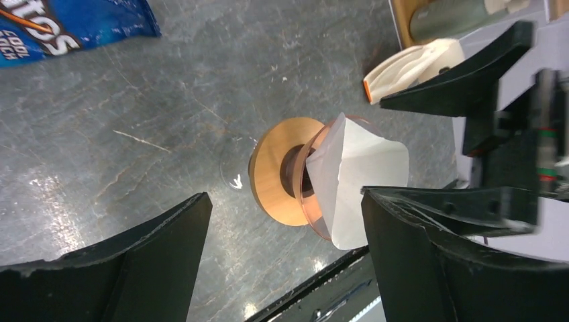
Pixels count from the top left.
Input: Looking at this photo, what's the depth of the dripper at (275, 168)? Measure in millimeters. Roughly is fine. Digits only.
Output: 299
Input: I wonder if pixel (298, 92) is further away from the camera than pixel (85, 162). Yes or no?
Output: Yes.
Input: In this image, is pixel (107, 92) over 200 mm away from the camera? Yes or no?
Output: Yes.
Input: Estimate the camera's range to pixel (55, 70). Measure in millimeters. Roughly is fine. Digits only.
Output: 308
Input: What is the depth value of pixel (431, 176)? Measure in millimeters. Roughly is fine. Digits only.
Output: 730
